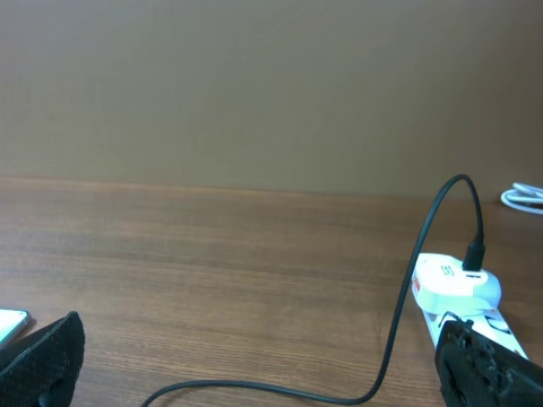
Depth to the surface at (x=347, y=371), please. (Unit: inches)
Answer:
~12.2 in
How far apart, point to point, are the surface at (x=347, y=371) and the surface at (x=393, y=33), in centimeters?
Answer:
~45.3 cm
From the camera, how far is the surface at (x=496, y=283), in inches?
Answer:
~13.1 in
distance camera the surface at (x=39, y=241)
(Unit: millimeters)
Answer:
~489 mm
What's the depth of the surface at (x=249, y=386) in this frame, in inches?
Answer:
~11.6 in
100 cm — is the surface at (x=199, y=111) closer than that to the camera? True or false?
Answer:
True
